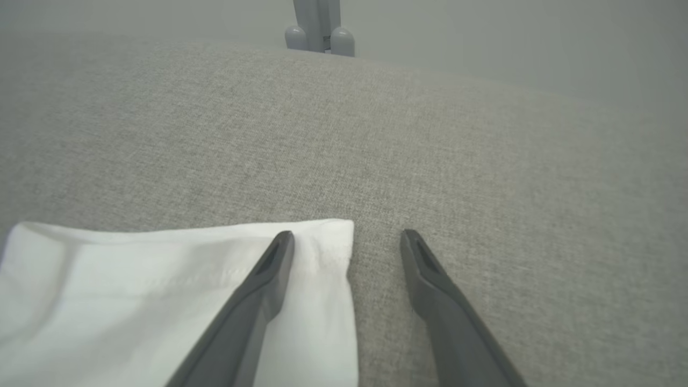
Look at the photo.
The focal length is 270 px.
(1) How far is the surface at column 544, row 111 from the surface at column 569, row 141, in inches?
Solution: 1 in.
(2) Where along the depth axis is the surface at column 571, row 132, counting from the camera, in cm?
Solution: 14 cm.
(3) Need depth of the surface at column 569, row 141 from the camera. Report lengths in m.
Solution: 0.14 m.
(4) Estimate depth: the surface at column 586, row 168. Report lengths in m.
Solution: 0.13 m.
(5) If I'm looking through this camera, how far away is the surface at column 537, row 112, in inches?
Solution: 6 in.
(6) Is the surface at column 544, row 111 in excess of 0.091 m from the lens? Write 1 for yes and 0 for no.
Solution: 1
